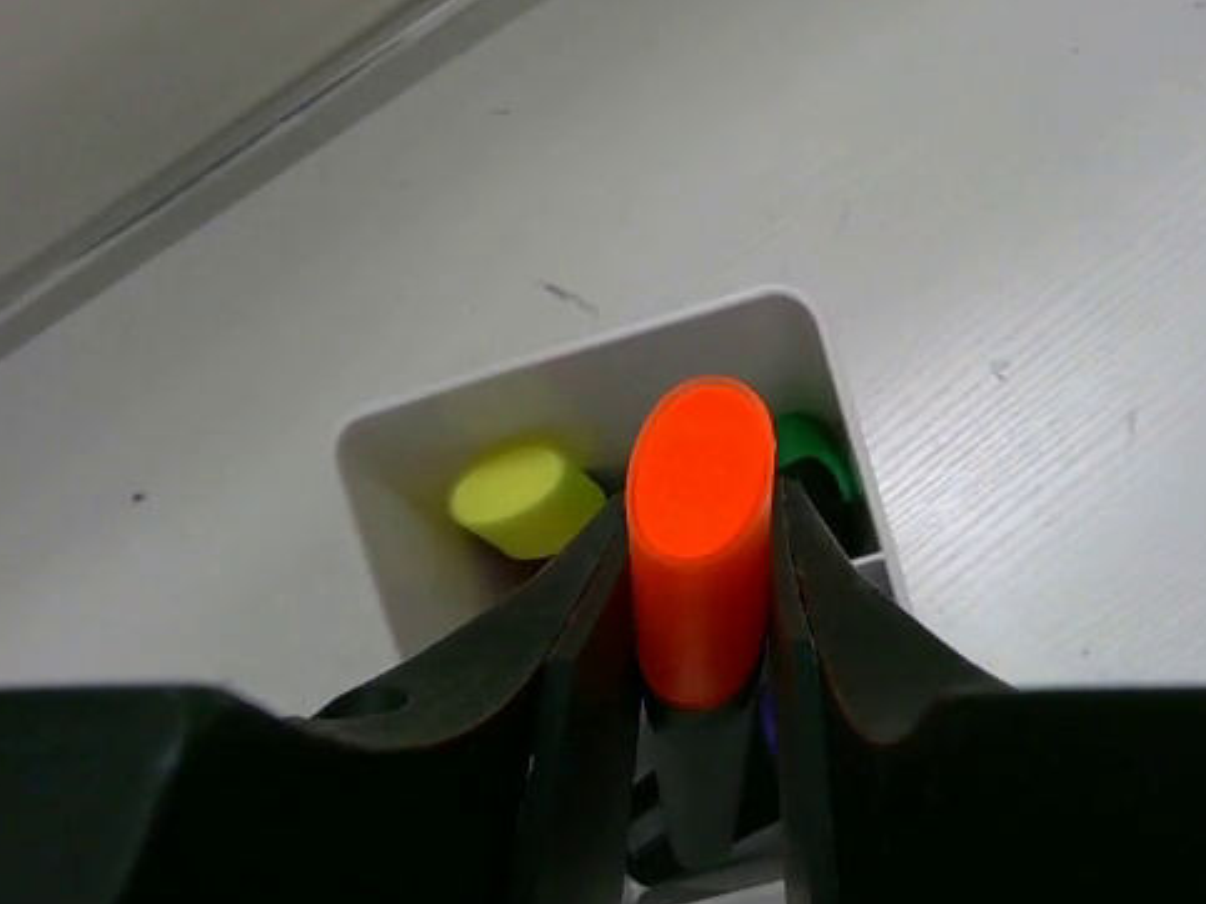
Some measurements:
Input: Tell me the width of the orange cap in the real world.
Output: 0.017 m
Input: Tell me which of the orange cap and the yellow-capped marker sits nearer to the lens.
Output: the orange cap
Input: Looking at this picture, how long is the orange cap?
Output: 0.043 m
